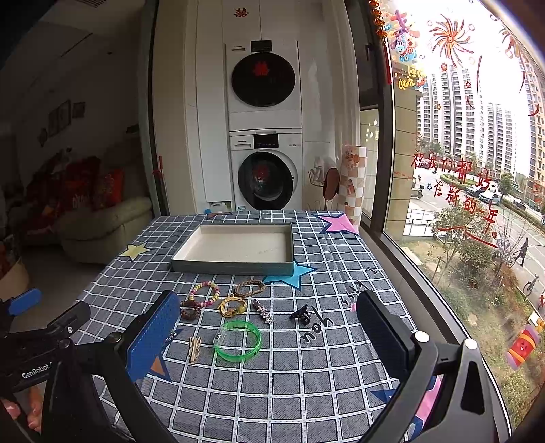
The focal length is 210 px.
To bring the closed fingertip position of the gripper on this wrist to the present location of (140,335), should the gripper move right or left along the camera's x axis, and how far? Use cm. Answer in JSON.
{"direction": "left", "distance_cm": 5.2}

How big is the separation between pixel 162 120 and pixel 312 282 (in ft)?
4.87

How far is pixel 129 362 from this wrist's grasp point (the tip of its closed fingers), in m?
0.09

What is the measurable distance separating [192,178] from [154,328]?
5.104 ft

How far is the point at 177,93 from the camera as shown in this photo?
3.756 feet

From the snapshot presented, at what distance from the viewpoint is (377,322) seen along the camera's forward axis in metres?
0.08

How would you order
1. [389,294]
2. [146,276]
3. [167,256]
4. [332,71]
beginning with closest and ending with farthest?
[389,294], [146,276], [167,256], [332,71]

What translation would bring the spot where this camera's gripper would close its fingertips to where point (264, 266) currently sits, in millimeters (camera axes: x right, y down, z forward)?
(-6, 37, 322)

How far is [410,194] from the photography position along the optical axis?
1.05 metres

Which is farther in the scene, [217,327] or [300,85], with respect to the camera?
[300,85]

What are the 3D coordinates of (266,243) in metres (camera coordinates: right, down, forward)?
(-0.001, 0.029, 0.592)

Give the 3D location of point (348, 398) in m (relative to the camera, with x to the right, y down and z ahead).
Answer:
(0.112, 0.226, 0.203)

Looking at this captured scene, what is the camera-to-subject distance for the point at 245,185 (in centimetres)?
171.9

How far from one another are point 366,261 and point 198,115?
1.67 meters

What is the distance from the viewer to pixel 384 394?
0.19 metres

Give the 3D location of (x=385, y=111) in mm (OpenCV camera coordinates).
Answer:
(765, -781, 1023)

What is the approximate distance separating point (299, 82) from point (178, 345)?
1.80m

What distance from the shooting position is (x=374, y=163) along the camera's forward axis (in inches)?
53.33

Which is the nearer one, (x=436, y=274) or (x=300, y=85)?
(x=436, y=274)

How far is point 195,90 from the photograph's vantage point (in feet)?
4.54

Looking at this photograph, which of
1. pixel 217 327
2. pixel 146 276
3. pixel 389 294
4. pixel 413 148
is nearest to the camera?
pixel 217 327

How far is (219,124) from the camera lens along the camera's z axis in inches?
60.36

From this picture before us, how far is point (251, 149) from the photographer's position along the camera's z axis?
5.306 feet

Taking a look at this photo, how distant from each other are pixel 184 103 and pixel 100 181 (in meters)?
1.17

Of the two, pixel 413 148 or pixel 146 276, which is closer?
pixel 146 276

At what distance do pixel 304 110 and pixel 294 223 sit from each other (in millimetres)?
1250

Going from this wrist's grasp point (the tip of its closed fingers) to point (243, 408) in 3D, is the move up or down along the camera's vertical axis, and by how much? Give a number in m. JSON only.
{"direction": "down", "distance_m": 0.195}
